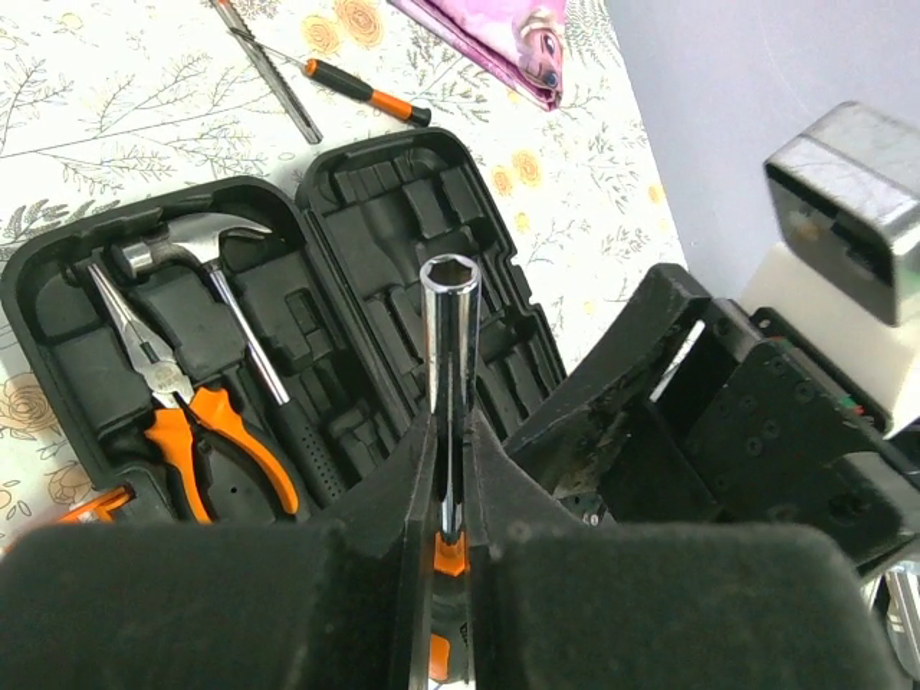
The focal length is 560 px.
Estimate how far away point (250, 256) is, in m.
0.305
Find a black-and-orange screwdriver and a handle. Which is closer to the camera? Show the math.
Black-and-orange screwdriver: pixel (327, 75), depth ≈ 35.8 cm
Handle: pixel (292, 427), depth ≈ 29.7 cm
Depths: 29.7 < 35.8
Closer: handle
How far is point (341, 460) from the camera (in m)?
0.315
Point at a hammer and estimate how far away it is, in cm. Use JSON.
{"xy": [190, 237], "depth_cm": 27.3}
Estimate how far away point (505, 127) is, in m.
0.485
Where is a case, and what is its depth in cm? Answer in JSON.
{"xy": [327, 288], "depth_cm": 31.1}
